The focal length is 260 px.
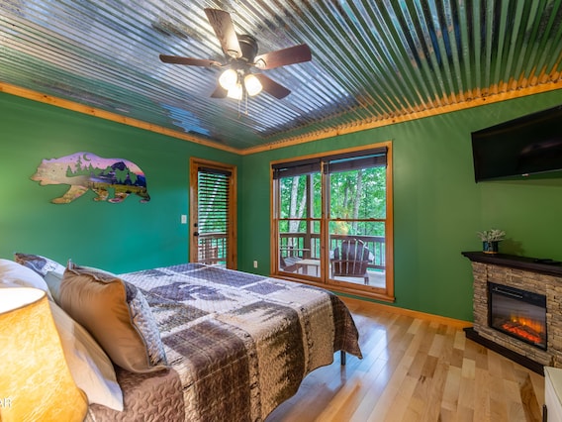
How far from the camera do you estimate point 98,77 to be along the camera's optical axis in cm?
246

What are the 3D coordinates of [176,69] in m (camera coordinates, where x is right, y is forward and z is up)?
(-0.93, 2.30, 1.26)

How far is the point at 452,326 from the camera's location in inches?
114

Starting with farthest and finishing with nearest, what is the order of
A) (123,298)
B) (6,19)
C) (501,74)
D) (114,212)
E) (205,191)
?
(205,191)
(114,212)
(501,74)
(6,19)
(123,298)

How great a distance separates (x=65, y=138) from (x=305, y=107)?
9.18 ft

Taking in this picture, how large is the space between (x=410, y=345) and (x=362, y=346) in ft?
1.54

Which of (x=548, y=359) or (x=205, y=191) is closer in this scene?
(x=548, y=359)

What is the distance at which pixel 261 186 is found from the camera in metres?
4.83

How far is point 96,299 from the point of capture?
1.04 m

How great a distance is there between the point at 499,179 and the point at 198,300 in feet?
10.4

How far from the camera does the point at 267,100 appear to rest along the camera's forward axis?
2.92 meters

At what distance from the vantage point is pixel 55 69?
233 cm

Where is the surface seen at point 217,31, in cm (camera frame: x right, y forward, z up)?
(-38, 154, 108)

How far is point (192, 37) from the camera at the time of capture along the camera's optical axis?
6.28 feet

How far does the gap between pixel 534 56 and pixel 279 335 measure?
298cm

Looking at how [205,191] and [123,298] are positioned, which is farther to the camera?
[205,191]

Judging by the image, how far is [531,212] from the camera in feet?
8.31

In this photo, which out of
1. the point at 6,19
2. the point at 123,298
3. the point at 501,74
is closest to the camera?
the point at 123,298

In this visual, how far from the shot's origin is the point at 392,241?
337cm

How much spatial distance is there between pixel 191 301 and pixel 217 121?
99.4 inches

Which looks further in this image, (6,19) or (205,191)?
(205,191)

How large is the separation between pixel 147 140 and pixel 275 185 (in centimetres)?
213

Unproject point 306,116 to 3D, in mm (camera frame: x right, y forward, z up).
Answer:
(339, 3382, 1251)
